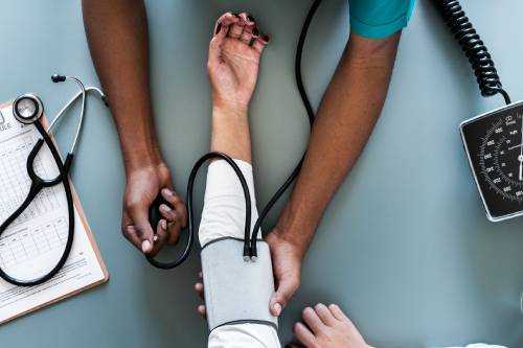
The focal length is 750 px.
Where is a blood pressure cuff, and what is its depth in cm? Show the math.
Location: (236, 283)
Edge pixels: (224, 238), (248, 322)
Size in the image = √((248 - 224)² + (322 - 238)²) = 87 px
Real size ≈ 14.0 cm
Depth = focal length · real size / size in the image = 750 · 14.0 / 87 = 120.7 cm
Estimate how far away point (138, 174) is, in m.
1.33
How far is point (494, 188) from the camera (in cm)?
129.4
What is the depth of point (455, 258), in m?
1.34
